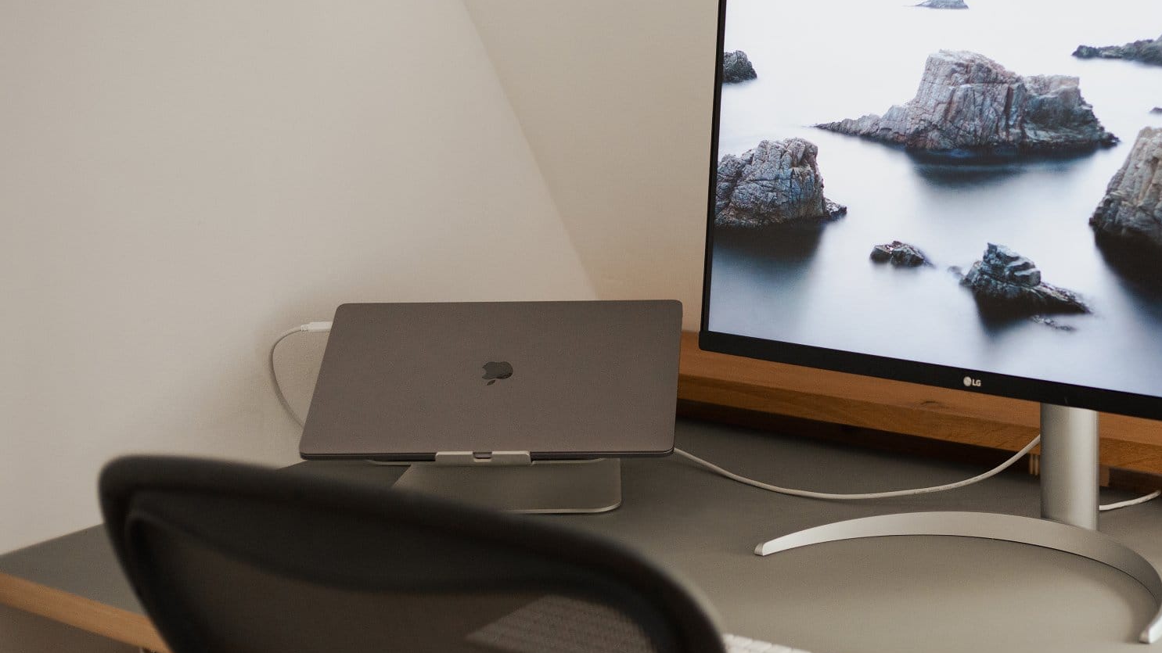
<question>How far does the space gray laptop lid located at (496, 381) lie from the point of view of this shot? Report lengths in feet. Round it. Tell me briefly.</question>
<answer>About 6ft.</answer>
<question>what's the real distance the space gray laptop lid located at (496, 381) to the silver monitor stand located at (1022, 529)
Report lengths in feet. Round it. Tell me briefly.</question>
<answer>Straight line: 2ft.</answer>
